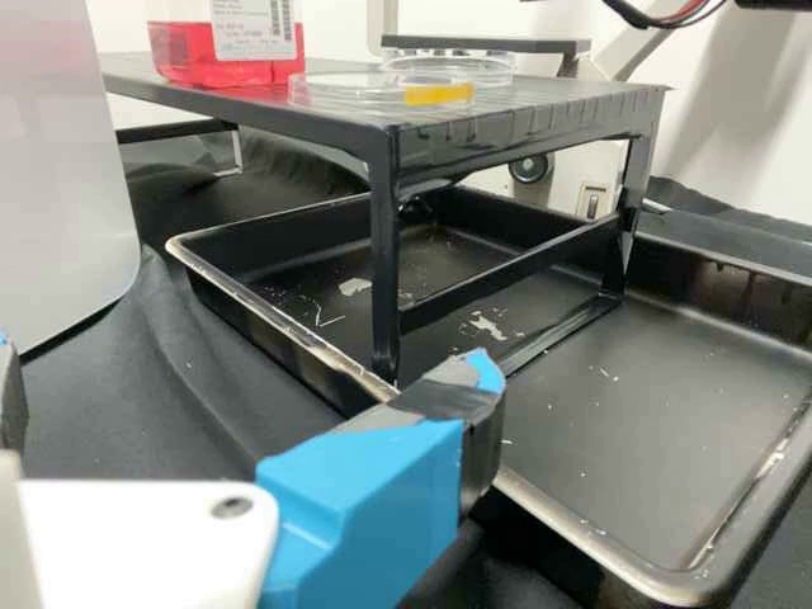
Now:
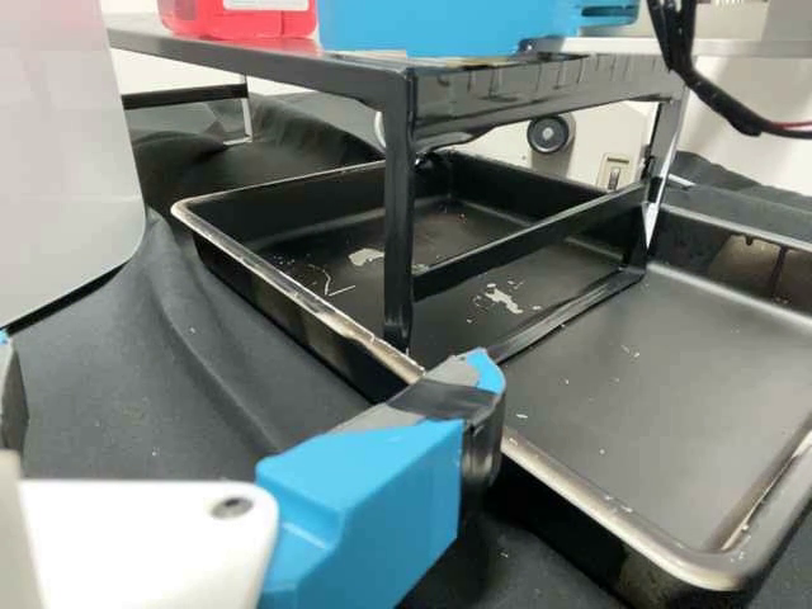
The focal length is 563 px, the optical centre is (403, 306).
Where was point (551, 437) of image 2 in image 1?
[534, 461]
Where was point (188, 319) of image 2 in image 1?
[184, 354]
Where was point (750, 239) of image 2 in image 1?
[721, 264]
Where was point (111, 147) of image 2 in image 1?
[107, 188]
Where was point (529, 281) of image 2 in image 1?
[513, 308]
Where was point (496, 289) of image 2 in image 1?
[481, 317]
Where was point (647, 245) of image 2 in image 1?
[624, 271]
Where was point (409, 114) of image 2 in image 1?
[392, 166]
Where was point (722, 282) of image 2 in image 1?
[696, 306]
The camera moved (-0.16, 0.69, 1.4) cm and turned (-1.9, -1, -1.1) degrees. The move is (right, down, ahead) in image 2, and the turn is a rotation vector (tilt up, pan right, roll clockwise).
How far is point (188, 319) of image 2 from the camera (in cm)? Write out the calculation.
In image 1: (184, 354)
Lens distortion: small
Corrected for the turn = (184, 354) rotated by (1.9, 1, 1.1) degrees = (195, 331)
Shift in y = 331 - 319 = 12 px
Pixels from centre = 331 - 306 = 25 px
Depth = (focal length × move down - pixels from centre × move ahead) / shift = (563 × 0.69 - 25 × 1.4) / 12 = (388.47 - 35) / 12 = 353.47 / 12 = 29.5 cm
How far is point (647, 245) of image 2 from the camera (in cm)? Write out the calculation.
In image 1: (624, 271)
Lens distortion: small
Corrected for the turn = (624, 271) rotated by (1.9, 1, 1.1) degrees = (637, 256)
Shift in y = 256 - 245 = 11 px
Pixels from centre = 256 - 306 = -50 px
Depth = (focal length × move down - pixels from centre × move ahead) / shift = (563 × 0.69 - (-50) × 1.4) / 11 = (388.47 - (-70)) / 11 = 458.47 / 11 = 41.7 cm
